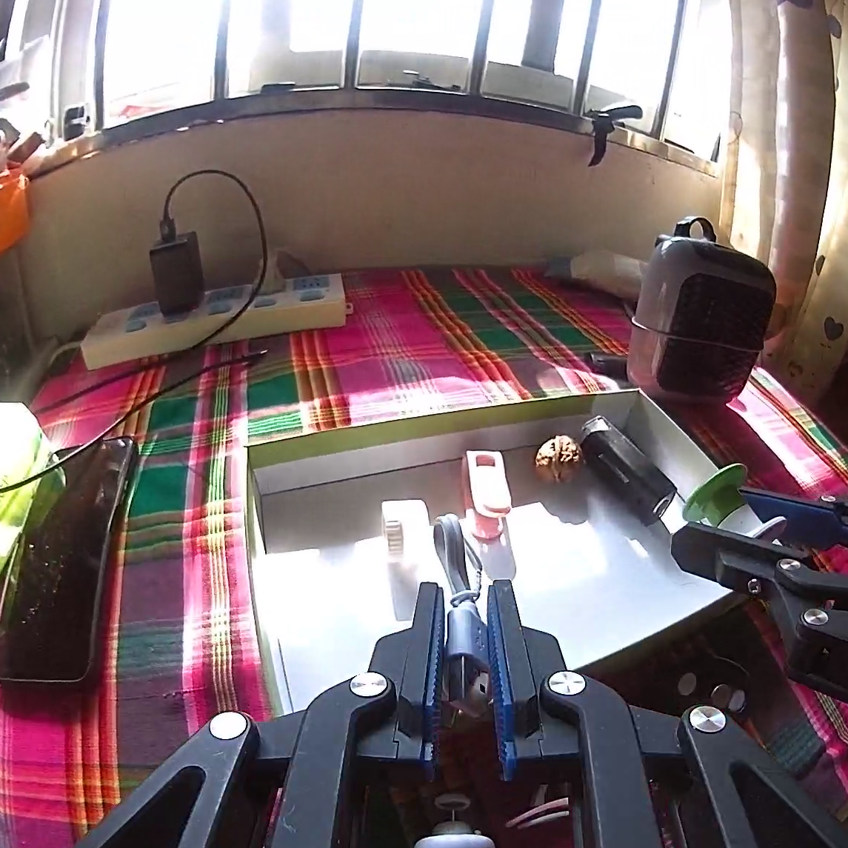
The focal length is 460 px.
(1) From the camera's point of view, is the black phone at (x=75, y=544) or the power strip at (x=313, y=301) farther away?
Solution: The power strip, I'd say.
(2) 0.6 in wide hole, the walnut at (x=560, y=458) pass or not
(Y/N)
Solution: N
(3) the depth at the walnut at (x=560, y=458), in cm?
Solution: Its depth is about 24.1 cm.
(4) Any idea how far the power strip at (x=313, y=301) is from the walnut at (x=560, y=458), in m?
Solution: About 0.254 m.
